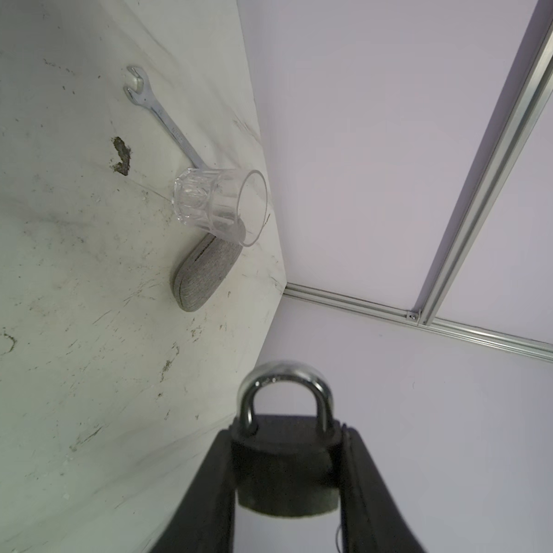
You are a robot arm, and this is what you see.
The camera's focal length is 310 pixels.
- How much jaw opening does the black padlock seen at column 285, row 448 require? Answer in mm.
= 31
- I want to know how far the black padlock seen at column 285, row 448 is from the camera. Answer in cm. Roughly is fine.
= 9
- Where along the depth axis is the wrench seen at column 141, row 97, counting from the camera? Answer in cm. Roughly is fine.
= 29
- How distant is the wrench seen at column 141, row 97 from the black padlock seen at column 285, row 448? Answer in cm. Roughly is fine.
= 31
